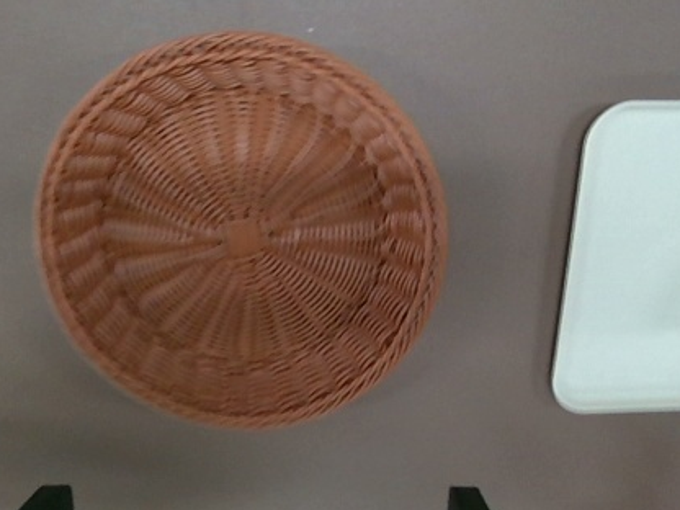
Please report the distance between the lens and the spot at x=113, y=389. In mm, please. Approx. 535mm.
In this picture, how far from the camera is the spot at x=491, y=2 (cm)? Approx. 47.1cm.
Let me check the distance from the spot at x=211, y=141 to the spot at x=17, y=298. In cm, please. Approx. 21.0cm.
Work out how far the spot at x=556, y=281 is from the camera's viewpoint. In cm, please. Approx. 53.7cm.
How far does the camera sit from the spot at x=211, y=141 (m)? Approx. 0.470m.
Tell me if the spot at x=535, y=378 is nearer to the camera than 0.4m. No.
